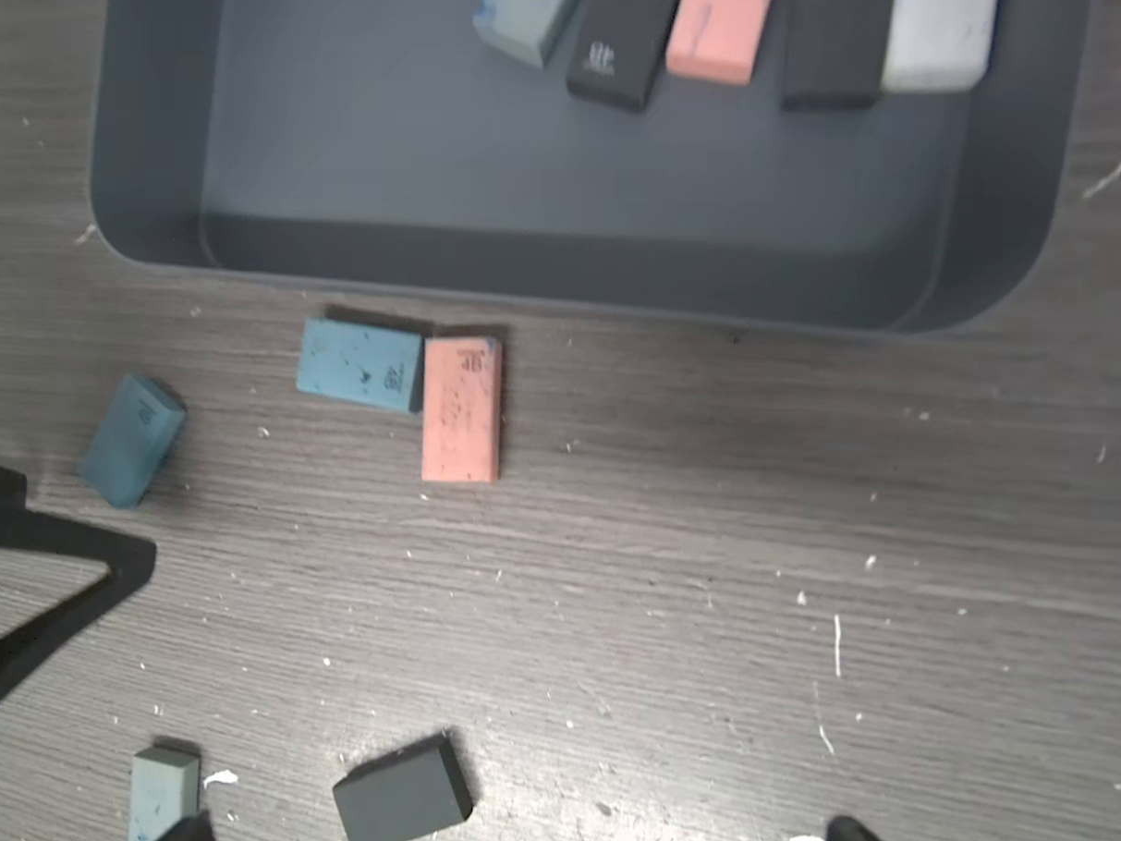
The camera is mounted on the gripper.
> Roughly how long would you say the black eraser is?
47 mm
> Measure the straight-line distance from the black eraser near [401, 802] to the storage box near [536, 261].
174 mm
